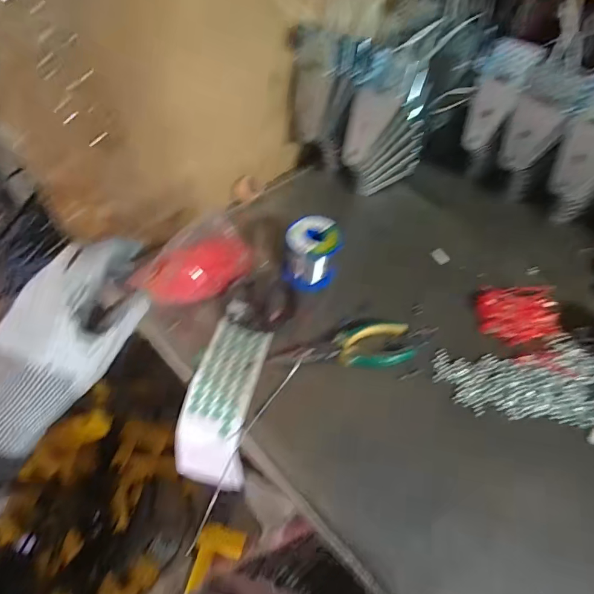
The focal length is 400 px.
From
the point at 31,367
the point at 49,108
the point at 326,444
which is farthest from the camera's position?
the point at 326,444

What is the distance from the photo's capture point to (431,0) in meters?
0.547

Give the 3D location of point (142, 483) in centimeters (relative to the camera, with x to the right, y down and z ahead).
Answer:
(-39.7, 47.9, 104.1)

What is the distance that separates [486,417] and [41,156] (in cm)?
51.7

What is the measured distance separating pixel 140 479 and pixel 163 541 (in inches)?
7.20

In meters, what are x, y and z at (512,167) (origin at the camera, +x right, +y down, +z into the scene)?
(0.317, -0.190, 0.594)

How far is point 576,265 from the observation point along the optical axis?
1.947 ft

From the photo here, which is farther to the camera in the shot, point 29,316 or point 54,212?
point 54,212

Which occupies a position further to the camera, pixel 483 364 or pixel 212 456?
pixel 483 364

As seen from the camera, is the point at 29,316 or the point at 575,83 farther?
the point at 575,83

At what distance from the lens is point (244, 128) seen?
0.530m

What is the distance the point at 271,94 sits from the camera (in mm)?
529

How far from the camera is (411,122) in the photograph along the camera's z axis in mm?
565

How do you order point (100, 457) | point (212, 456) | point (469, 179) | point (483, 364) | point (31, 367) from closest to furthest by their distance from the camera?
point (31, 367) → point (212, 456) → point (483, 364) → point (469, 179) → point (100, 457)

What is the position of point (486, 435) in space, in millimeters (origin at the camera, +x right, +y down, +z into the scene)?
(205, 150, 437)

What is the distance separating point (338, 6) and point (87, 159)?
355mm

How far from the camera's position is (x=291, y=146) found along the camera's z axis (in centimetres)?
61.7

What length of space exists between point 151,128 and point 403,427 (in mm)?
451

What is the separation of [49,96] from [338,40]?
1.056ft

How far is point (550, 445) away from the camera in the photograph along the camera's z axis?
16.69 inches

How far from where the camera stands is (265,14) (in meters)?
0.464

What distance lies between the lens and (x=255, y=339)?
462mm

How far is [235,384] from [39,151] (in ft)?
0.944
